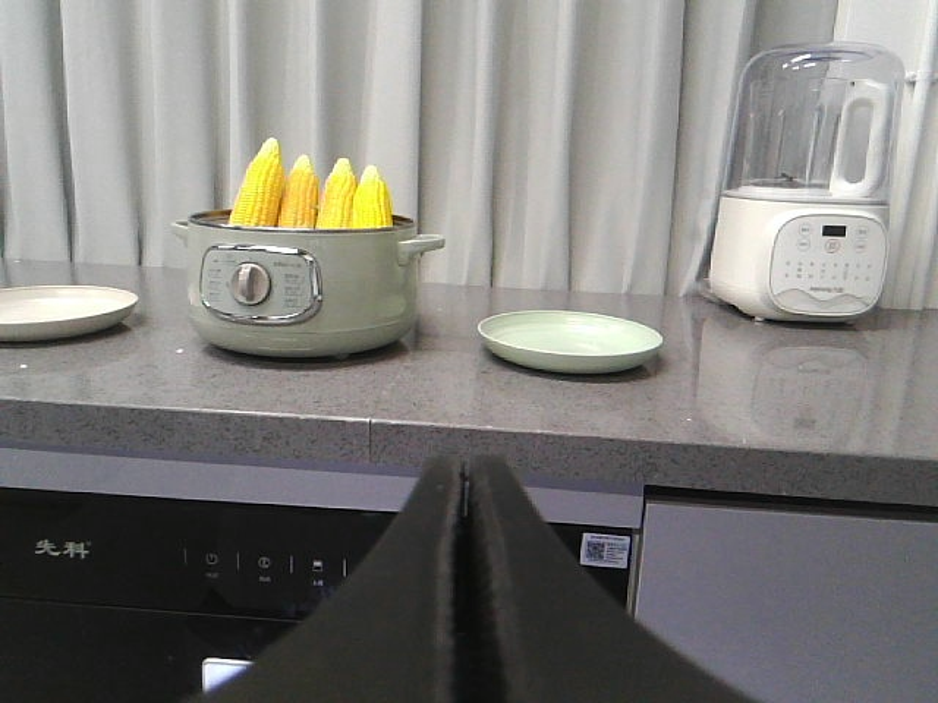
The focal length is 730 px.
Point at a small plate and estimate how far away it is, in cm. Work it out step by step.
Location: (562, 336)
Opposite edges: (485, 341), (661, 341)
Size in the image = 661 - 485 = 176 px
Real size ≈ 18.3 cm
Distance from the camera = focal length · real size / size in the image = 730 · 18.3 / 176 = 75.9 cm
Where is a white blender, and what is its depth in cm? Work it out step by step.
Location: (802, 220)
Opposite edges: (792, 320), (818, 46)
Size in the image = √((818 - 792)² + (320 - 46)²) = 275 px
Real size ≈ 35.8 cm
Distance from the camera = focal length · real size / size in the image = 730 · 35.8 / 275 = 95.0 cm
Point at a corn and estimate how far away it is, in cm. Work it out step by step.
Location: (255, 208)
Opposite edges: (244, 179), (283, 186)
Size in the image = √((283 - 244)² + (186 - 179)²) = 40 px
Real size ≈ 4.2 cm
Distance from the camera = focal length · real size / size in the image = 730 · 4.2 / 40 = 76.7 cm
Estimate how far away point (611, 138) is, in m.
1.15
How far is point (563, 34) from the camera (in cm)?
108.7
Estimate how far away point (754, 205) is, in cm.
98.1
